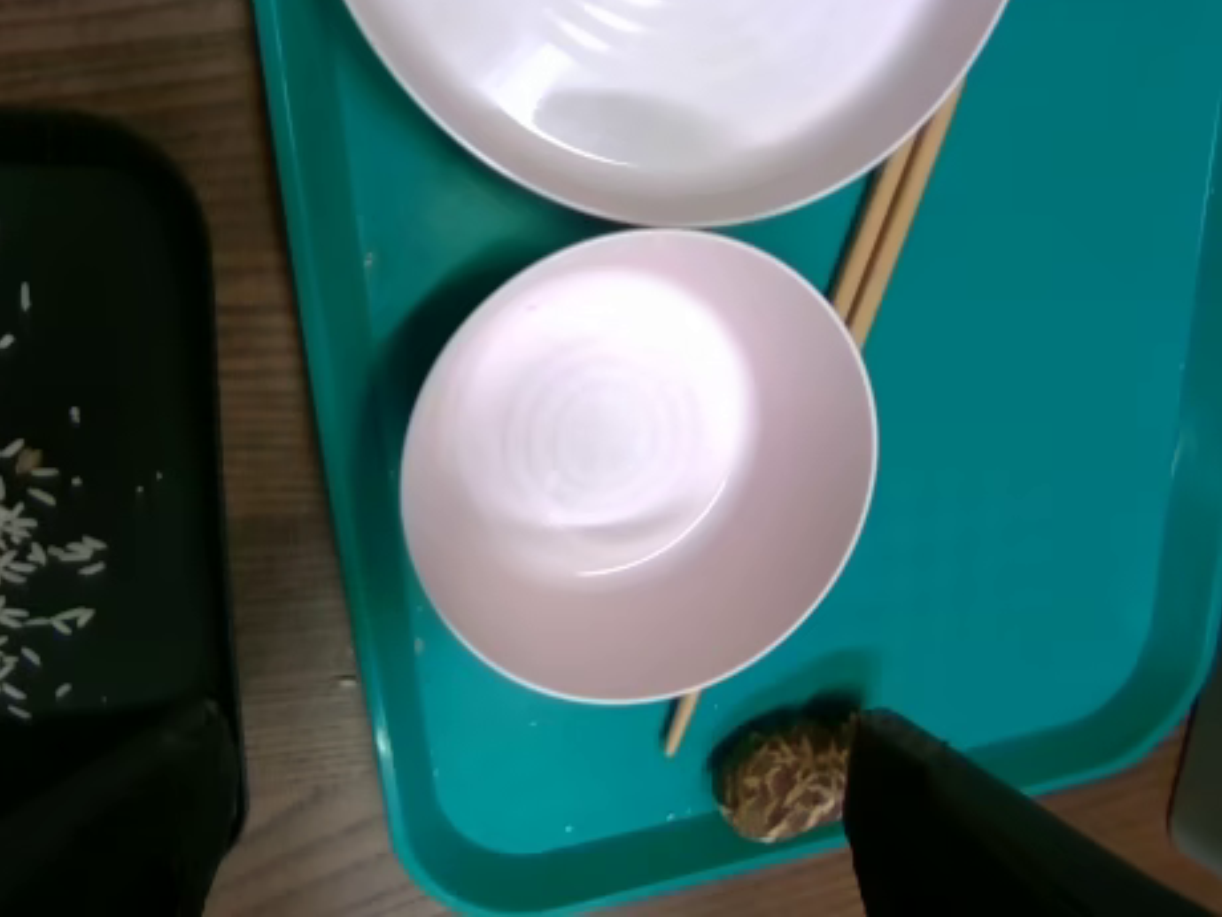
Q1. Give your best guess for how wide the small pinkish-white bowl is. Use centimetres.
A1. 11.8cm.

